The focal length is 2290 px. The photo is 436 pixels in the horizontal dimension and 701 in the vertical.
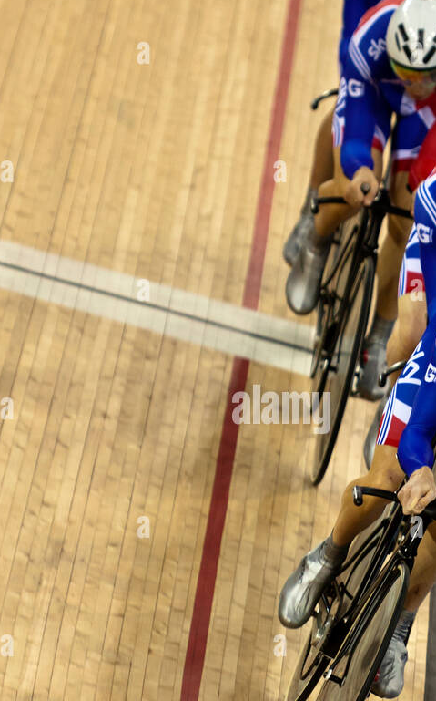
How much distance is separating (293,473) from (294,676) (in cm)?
142

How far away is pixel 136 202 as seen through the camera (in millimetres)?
9950

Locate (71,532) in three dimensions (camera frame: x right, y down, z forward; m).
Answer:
(-0.50, 0.63, 7.86)

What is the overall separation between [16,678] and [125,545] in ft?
2.79

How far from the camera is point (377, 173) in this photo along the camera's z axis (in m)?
7.42

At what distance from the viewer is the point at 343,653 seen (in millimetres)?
6178

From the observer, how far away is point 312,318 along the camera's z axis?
9563 mm

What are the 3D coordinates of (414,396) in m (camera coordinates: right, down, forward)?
(0.51, 0.12, 5.91)

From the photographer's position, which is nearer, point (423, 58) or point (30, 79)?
point (423, 58)

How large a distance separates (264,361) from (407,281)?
2412 millimetres

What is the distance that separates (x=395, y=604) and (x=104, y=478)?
281cm

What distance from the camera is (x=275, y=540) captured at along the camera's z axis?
319 inches

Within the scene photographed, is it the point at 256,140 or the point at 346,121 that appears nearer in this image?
the point at 346,121

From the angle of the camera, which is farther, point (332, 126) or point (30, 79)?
point (30, 79)

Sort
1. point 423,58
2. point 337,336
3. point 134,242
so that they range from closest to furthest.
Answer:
point 423,58 → point 337,336 → point 134,242

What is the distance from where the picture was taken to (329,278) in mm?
8442

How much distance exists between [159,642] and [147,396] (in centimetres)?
144

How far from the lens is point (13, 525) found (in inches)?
308

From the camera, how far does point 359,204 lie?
24.1 ft

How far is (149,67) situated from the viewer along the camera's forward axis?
10911 millimetres

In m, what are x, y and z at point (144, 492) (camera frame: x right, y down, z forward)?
(-0.26, 0.51, 8.16)

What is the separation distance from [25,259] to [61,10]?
2188 millimetres

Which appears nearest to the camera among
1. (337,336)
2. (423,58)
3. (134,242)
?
(423,58)
